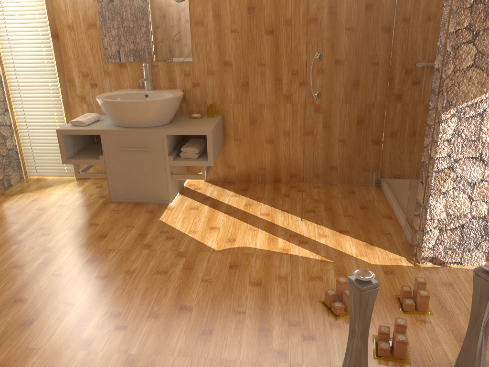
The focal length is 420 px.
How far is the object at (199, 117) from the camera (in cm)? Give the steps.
Edge pixels: (188, 117), (203, 116)
Actual size ≈ 11.8 cm
Size in pixels = √((203 - 188)² + (117 - 116)²) = 15 px
Distance from the camera = focal length · actual size / size in pixels = 420 · 11.8 / 15 = 330.4 cm
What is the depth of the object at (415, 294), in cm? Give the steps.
Edge pixels: (416, 276), (416, 313)
Actual size ≈ 17.2 cm
Size in pixels = 313 - 276 = 37 px
Distance from the camera = focal length · actual size / size in pixels = 420 · 17.2 / 37 = 195.2 cm
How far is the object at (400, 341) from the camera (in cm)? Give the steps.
Edge pixels: (395, 318), (395, 360)
Actual size ≈ 17.3 cm
Size in pixels = 360 - 318 = 42 px
Distance from the camera = focal length · actual size / size in pixels = 420 · 17.3 / 42 = 173.0 cm
